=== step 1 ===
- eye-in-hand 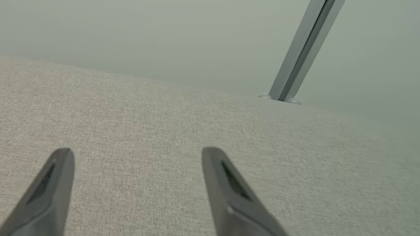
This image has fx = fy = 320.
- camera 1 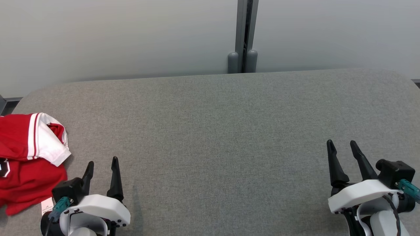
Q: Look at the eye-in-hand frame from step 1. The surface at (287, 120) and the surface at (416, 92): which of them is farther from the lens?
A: the surface at (416, 92)
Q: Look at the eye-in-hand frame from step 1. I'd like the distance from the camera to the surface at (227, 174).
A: 0.095 metres
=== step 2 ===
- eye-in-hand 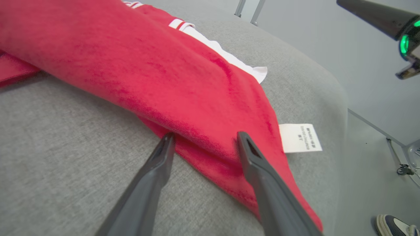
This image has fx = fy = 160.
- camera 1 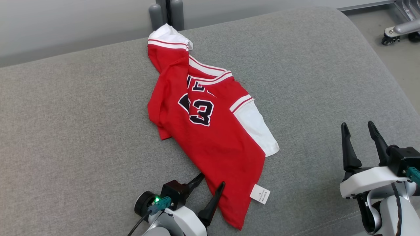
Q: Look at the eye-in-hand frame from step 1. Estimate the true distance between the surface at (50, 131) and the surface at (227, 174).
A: 0.221 metres
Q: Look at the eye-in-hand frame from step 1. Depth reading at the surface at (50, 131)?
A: 0.264 metres
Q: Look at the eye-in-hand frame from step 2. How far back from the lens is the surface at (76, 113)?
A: 0.103 metres
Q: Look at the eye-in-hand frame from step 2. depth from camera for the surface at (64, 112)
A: 0.101 metres
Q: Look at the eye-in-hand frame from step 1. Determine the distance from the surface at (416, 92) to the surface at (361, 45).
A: 0.191 metres
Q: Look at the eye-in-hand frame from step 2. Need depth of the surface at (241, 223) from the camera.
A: 0.104 metres
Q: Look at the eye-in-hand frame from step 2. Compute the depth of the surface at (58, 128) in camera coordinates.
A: 0.093 metres
